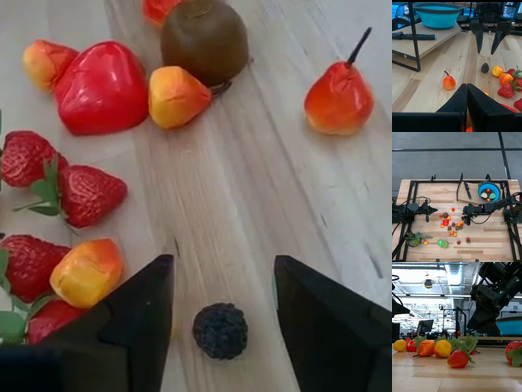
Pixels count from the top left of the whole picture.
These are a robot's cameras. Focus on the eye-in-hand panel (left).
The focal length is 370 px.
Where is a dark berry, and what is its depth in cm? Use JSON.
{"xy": [221, 331], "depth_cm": 14.6}
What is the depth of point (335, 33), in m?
0.214
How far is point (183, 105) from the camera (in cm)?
19.1
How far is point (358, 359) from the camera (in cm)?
6.2
